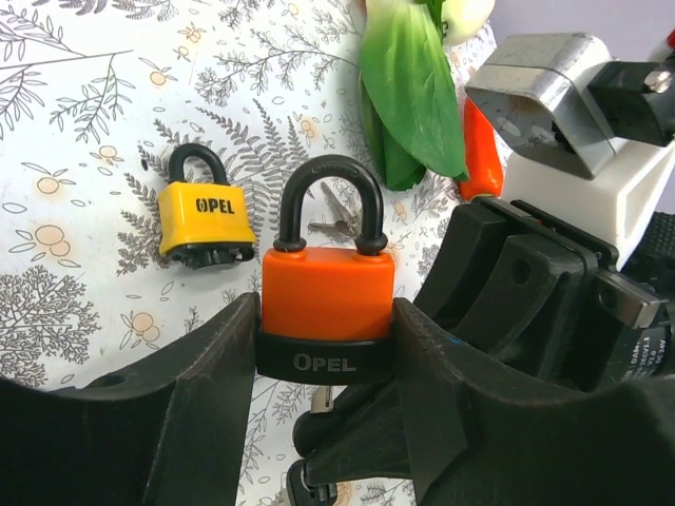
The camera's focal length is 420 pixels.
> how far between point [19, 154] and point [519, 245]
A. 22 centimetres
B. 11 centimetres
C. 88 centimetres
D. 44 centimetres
A. 22 centimetres
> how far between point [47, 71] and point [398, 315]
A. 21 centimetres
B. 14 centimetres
A. 21 centimetres
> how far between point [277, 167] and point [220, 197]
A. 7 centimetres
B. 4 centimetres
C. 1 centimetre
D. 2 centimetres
A. 7 centimetres
